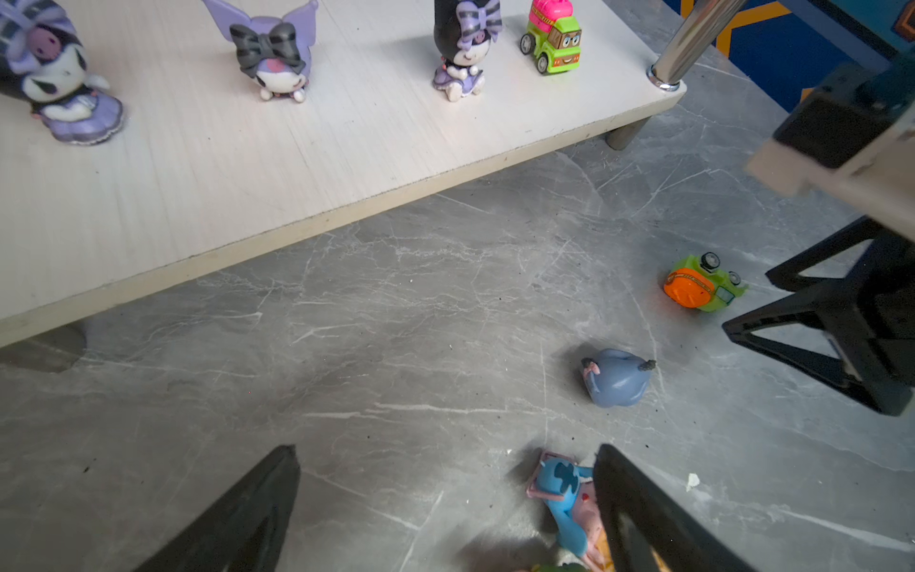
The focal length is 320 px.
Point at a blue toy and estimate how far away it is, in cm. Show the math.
Location: (617, 374)
Opposite edges: (584, 379), (650, 375)
Size in pixels = sqrt((650 - 584)^2 + (379 - 375)^2) = 66 px
Physical size: about 4.0 cm
Distance = focal length * physical size / size in pixels = 320 * 4.0 / 66 = 19.4 cm
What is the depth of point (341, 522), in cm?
17.0
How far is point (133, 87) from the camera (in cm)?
17.7
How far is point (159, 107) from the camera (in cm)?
17.5
